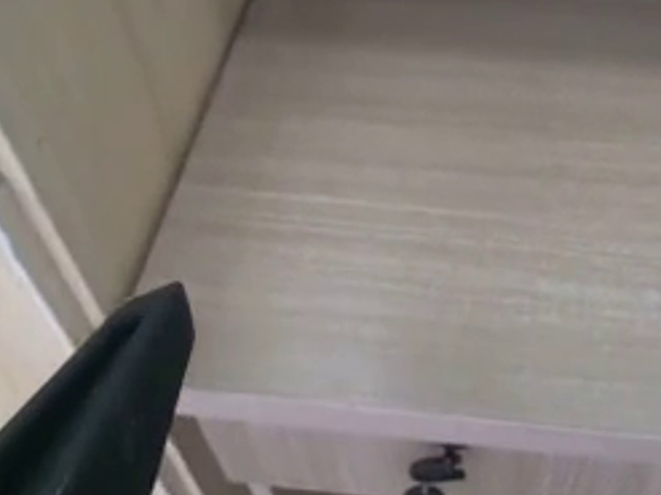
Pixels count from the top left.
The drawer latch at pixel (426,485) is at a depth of 17.5 in.
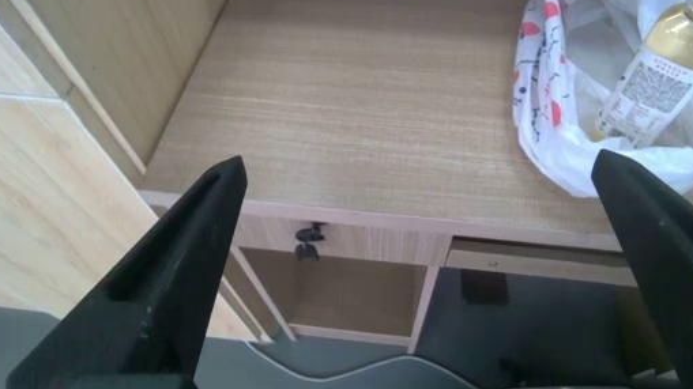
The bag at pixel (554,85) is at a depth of 15.5 in.
